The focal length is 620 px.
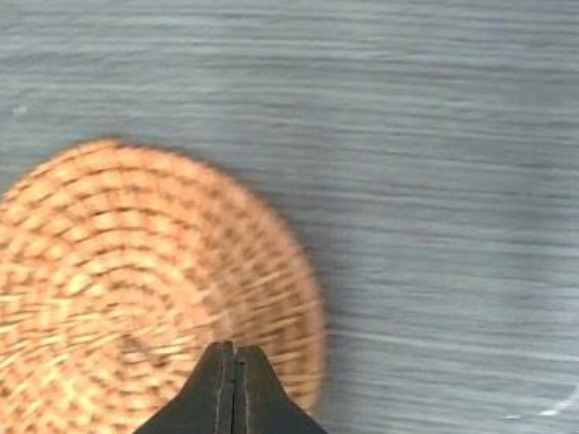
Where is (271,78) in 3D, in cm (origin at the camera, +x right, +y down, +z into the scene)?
(-0.5, -3.3, 15.5)

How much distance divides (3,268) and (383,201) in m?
0.099

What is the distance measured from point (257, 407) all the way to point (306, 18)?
96 mm

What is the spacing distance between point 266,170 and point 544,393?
0.283 ft

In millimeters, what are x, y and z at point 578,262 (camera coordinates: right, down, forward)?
(67, 11, 148)

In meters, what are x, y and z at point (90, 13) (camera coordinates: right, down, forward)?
(-0.050, -0.051, 0.159)

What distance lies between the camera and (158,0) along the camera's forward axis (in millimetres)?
157

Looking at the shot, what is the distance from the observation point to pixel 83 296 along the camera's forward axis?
0.155 meters

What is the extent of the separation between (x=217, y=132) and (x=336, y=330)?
0.057 metres

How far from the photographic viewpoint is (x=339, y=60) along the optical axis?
15.3 centimetres

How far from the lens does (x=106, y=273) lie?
155mm

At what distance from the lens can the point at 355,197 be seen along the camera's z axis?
15.3 centimetres

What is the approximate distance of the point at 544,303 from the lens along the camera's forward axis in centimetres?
14.9

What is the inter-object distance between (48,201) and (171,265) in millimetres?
36

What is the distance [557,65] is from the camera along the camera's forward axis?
14.8 cm

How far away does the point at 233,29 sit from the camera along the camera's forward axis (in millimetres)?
155

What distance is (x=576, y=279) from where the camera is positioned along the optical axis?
14.8 centimetres

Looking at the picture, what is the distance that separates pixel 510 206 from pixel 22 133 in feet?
0.406
